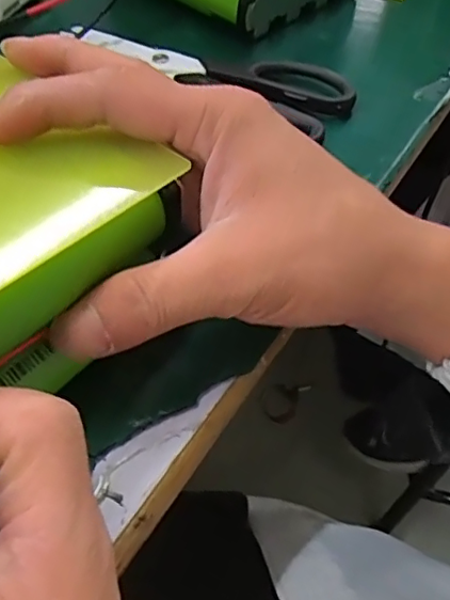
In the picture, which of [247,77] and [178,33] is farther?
[178,33]

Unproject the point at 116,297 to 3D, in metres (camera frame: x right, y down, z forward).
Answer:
(-0.032, -0.001, 0.181)

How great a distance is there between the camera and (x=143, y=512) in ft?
0.638

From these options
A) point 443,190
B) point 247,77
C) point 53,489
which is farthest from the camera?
point 443,190

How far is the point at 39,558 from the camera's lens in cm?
12.6

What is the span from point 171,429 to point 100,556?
0.076 m

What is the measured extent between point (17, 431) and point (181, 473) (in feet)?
0.265

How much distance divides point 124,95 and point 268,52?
0.828 feet

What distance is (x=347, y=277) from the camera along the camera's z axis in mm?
184

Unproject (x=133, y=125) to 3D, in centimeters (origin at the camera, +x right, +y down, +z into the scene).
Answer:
(-2.9, -5.6, 18.9)

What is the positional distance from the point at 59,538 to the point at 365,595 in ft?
0.878

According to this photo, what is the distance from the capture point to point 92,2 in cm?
45.1

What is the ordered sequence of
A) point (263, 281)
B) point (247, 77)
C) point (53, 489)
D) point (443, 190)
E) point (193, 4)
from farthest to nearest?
point (443, 190), point (193, 4), point (247, 77), point (263, 281), point (53, 489)

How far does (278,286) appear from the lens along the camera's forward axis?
0.585 ft

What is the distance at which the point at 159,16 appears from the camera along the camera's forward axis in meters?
0.417

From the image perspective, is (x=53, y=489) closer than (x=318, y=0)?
Yes

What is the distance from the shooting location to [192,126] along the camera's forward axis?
0.188 metres

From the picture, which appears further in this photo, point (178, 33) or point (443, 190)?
point (443, 190)

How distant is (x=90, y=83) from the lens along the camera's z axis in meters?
0.181

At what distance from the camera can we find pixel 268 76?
0.354 metres

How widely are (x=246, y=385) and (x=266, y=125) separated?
0.093 meters

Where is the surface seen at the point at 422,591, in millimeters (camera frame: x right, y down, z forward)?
(111, 164, 350)

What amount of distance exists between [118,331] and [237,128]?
73mm
